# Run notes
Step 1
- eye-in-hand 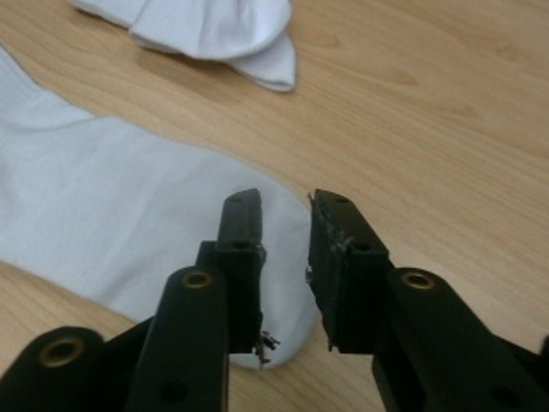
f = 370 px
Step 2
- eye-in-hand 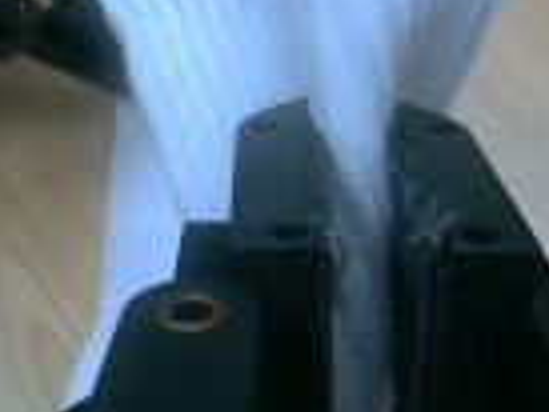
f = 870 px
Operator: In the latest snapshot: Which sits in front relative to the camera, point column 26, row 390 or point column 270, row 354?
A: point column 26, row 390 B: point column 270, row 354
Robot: B
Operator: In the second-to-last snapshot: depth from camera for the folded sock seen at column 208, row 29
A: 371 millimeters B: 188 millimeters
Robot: B
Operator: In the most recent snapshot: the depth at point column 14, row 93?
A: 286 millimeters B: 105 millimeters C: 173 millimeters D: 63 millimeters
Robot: A
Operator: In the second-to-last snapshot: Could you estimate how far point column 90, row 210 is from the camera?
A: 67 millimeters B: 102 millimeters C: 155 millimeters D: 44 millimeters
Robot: C
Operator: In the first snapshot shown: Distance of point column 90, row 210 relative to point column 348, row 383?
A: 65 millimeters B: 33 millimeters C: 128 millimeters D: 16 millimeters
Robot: C
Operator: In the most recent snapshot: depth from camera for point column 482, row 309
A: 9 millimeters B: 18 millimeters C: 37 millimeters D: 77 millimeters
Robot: D
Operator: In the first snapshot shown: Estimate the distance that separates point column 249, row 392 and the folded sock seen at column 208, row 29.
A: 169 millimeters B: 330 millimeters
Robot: A
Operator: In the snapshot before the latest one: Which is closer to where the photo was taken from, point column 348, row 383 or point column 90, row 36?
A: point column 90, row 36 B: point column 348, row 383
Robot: B
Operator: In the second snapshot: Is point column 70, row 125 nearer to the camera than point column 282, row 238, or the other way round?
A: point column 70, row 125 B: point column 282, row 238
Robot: B
